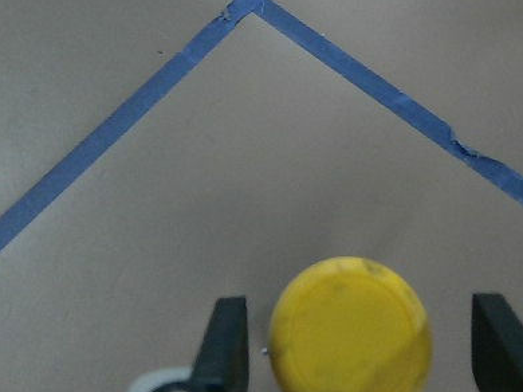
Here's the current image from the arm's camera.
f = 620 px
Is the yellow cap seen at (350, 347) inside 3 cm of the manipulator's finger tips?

Yes

